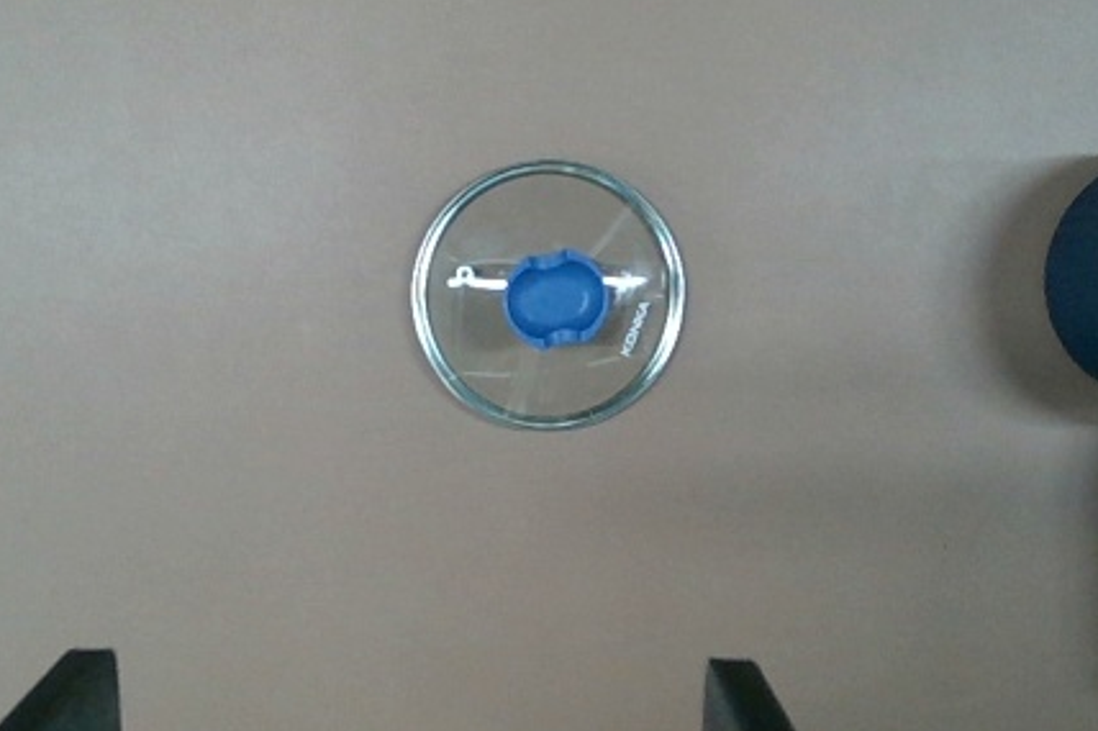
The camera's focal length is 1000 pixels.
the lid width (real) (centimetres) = 17.5
